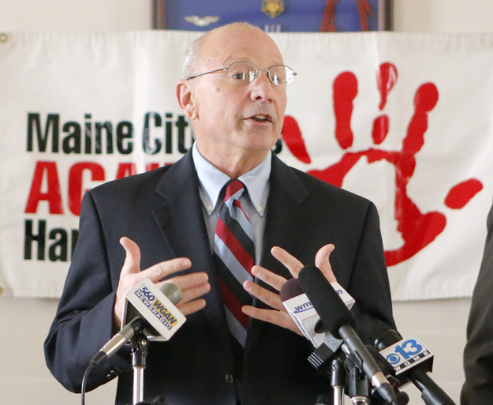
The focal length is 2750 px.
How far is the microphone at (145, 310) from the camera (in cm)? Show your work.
Opposite edges: (143, 278), (97, 364)
Actual span parallel to the image plane ≈ 14.7 cm
Span in pixels = √((143 - 97)² + (364 - 278)²) = 98 px
Distance = focal length · actual span / span in pixels = 2750 · 14.7 / 98 = 412.5 cm
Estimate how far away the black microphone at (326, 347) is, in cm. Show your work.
Opposite edges: (281, 289), (331, 358)
Actual span parallel to the image plane ≈ 12.9 cm
Span in pixels = √((331 - 281)² + (358 - 289)²) = 85 px
Distance = focal length · actual span / span in pixels = 2750 · 12.9 / 85 = 417.4 cm
